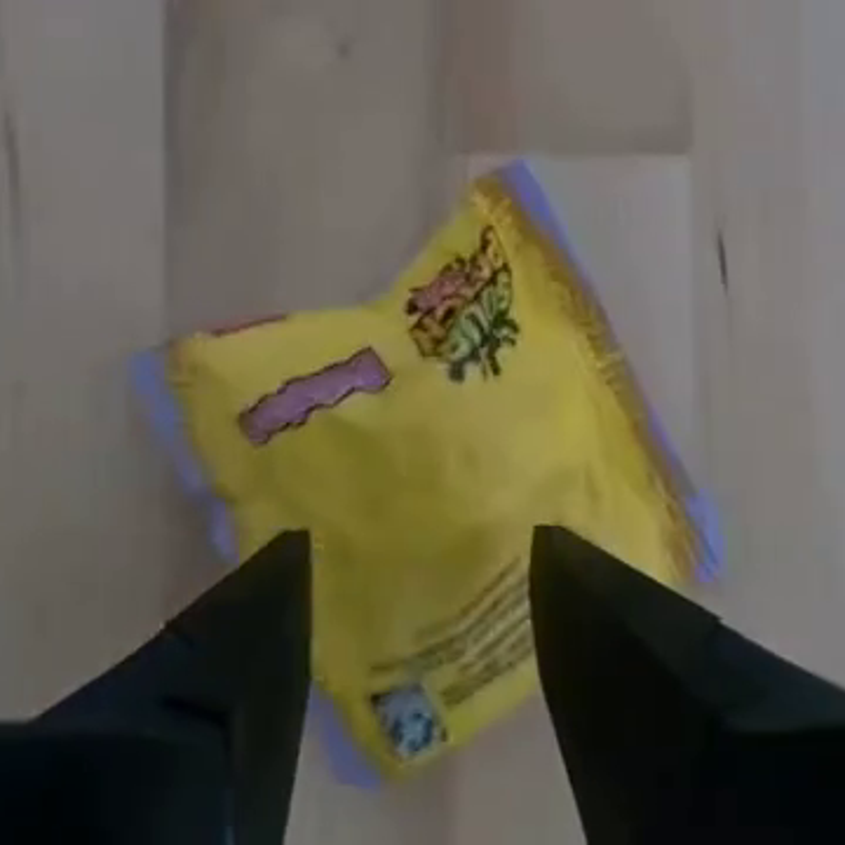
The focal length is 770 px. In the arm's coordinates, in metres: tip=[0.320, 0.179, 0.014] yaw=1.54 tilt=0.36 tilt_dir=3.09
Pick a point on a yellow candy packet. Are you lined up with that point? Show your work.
Yellow candy packet: pixel (430, 482)
Going straight down, the gripper lands at: (402, 552)
Gap right in the image ≈ 0.004 m
Gap up in the image ≈ 0.011 m
Image right, in the arm's axes = (cos(yaw), sin(yaw)) = (cos(1.54), sin(1.54)) = (0.031, 1.000)
Image up, in the arm's axes = (-sin(yaw), cos(yaw)) = (-1.000, 0.031)
Move = gap right × image right + gap up × image up = 0.004 × (0.031, 1.000) + 0.011 × (-1.000, 0.031) = (-0.011, 0.004) m
Goal = tip + move = (0.320, 0.179) + (-0.011, 0.004) = (0.309, 0.183) m
Distance to move = √((-0.011)² + 0.004²) = 0.012 m
Lined up (within 0.02 m)? 0.012 < 0.02, so yes
